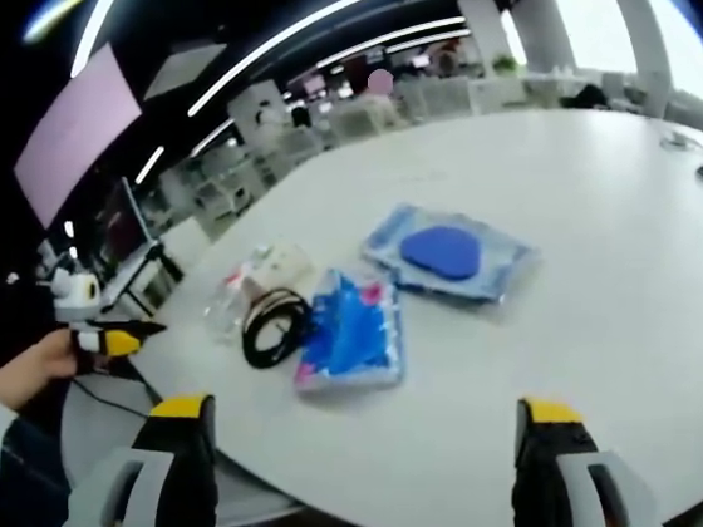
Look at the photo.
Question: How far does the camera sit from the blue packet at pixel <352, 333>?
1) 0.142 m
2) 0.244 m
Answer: 2

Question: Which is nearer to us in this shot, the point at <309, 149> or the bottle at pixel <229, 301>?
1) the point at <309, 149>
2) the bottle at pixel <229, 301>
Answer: 2

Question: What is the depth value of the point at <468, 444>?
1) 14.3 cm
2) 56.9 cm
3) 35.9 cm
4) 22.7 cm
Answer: 1

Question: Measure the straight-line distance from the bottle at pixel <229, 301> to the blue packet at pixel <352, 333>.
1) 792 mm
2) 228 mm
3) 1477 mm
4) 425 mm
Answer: 2

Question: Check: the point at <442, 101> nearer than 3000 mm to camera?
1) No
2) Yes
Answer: 2

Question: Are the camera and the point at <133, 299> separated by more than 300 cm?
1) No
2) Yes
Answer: 1

